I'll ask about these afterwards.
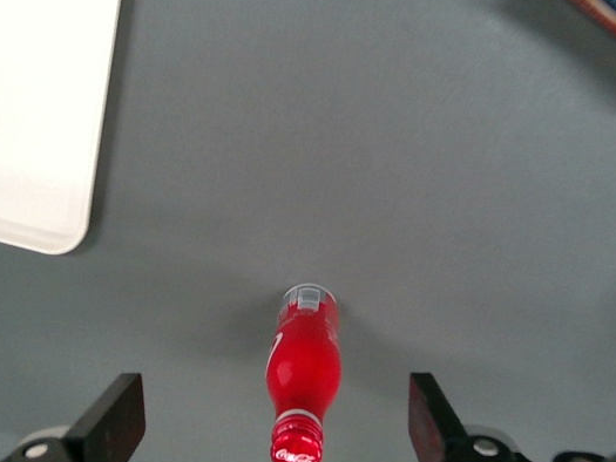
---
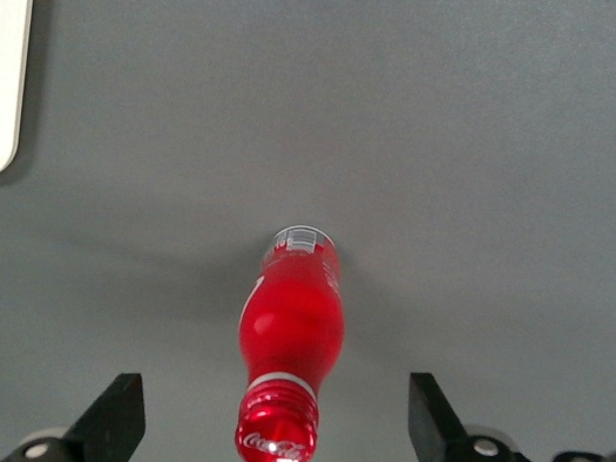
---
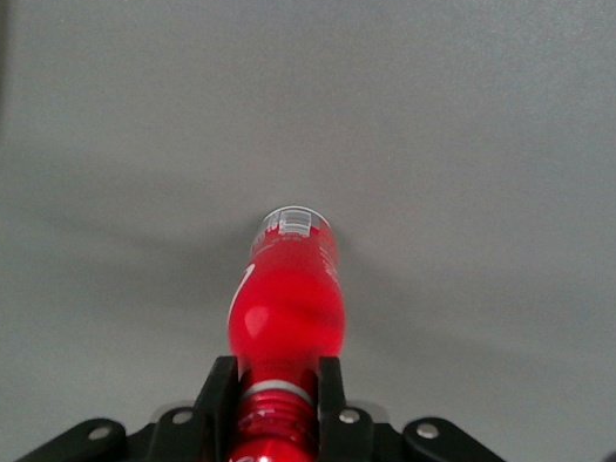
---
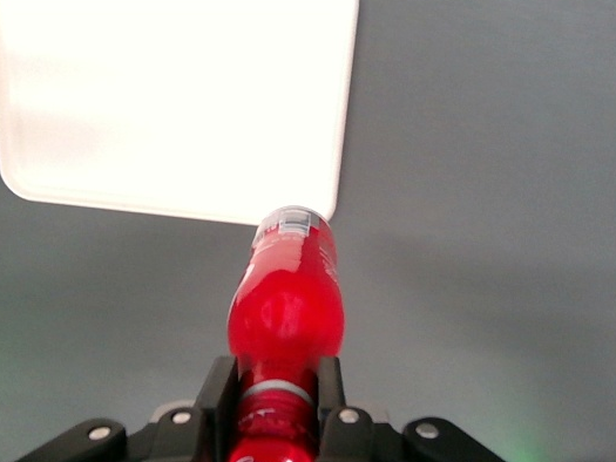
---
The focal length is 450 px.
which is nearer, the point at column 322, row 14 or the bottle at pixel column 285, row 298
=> The bottle at pixel column 285, row 298.
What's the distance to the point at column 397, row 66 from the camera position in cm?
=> 45.9 centimeters.
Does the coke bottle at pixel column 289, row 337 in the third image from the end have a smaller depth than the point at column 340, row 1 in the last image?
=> Yes.
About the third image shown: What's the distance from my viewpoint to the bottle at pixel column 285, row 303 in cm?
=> 16.9 centimeters.
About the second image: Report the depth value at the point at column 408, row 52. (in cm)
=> 29.0 centimeters.
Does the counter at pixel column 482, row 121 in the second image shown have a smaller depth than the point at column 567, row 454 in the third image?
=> Yes.
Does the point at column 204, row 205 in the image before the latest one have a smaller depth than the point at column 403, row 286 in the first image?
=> Yes.
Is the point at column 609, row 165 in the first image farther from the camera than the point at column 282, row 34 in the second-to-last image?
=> Yes.
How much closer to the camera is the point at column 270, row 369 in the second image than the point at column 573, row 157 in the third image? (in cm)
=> 11.6 centimeters.
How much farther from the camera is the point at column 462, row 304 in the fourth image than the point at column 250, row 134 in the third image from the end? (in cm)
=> 22.7 centimeters.
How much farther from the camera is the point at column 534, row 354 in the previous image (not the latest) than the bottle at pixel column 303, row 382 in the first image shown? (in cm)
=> 5.1 centimeters.
